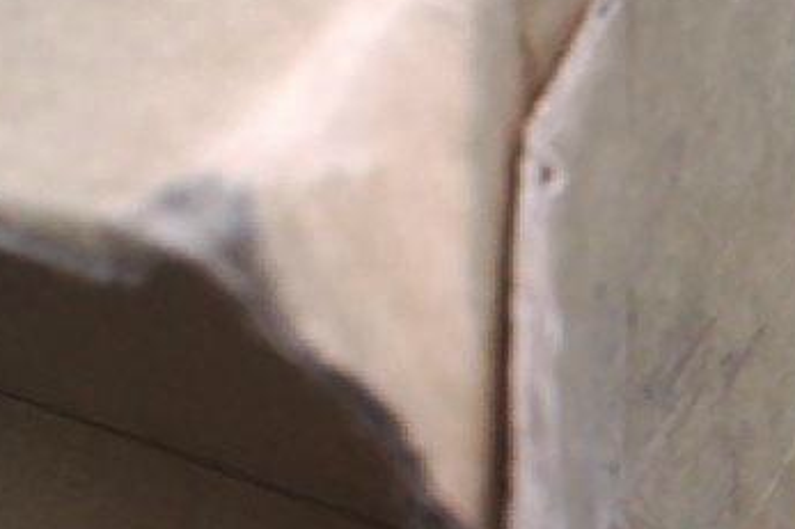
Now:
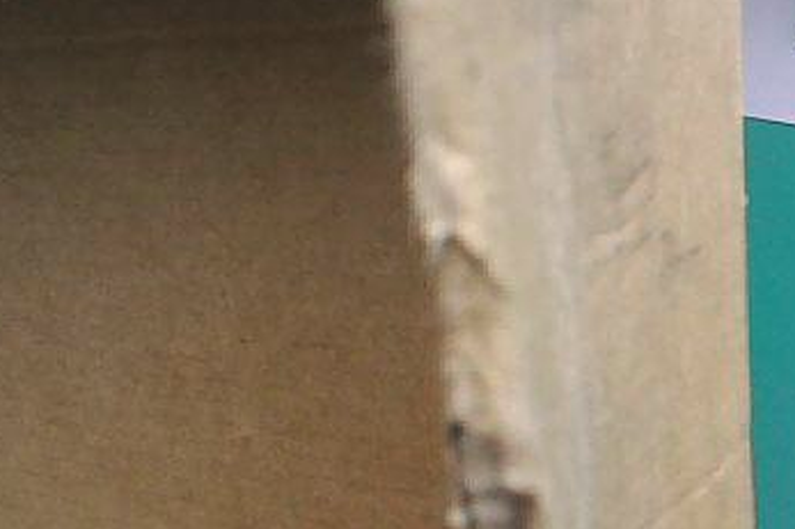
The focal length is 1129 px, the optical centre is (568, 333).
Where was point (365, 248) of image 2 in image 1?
out of view
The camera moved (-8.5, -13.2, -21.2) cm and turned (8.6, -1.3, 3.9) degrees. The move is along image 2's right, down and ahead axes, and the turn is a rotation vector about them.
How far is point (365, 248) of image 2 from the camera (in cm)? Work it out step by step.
In image 1: out of view, so can't triangulate
Estimated depth ~ 18.5 cm
